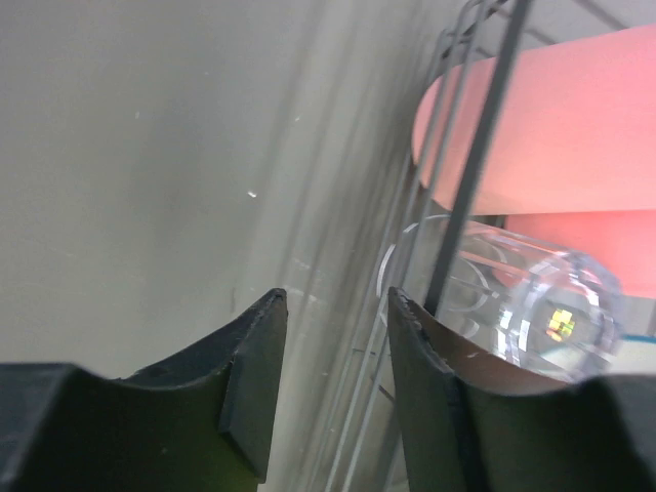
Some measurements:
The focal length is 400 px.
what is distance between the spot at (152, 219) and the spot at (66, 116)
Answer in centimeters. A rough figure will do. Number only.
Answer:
6
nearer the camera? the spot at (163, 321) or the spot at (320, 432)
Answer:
spot at (163, 321)
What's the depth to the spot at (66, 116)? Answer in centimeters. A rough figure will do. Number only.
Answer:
19
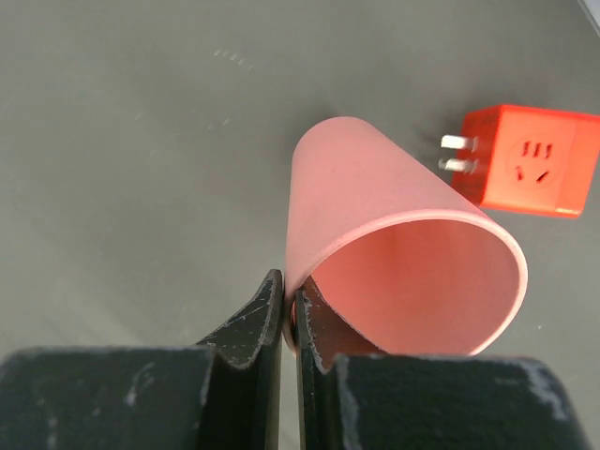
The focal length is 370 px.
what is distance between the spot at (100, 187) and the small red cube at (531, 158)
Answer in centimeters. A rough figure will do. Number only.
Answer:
30
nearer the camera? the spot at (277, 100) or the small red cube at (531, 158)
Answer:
small red cube at (531, 158)
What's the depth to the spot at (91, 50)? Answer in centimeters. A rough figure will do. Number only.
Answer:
27
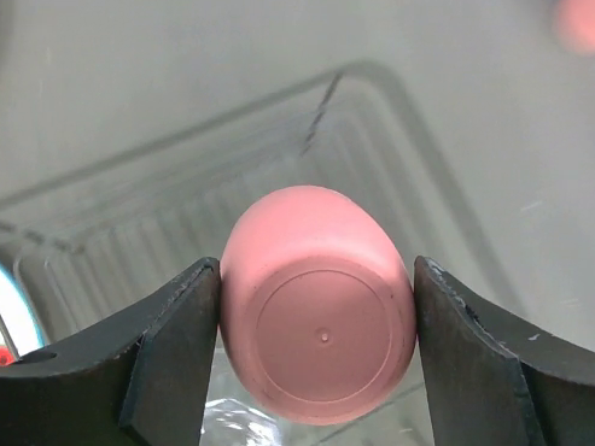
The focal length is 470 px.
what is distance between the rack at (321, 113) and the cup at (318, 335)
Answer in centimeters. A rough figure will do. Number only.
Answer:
26
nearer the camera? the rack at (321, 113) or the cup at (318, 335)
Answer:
cup
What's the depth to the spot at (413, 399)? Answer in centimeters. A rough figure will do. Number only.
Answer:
36
